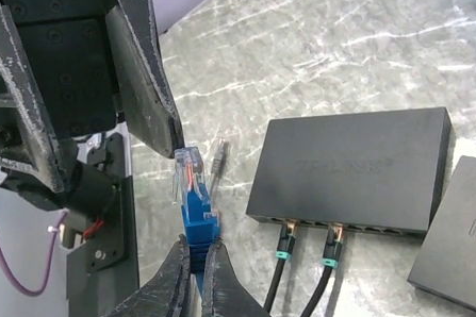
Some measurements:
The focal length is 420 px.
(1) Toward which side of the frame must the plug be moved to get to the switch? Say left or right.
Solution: right
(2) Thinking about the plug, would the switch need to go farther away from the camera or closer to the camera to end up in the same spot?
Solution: closer
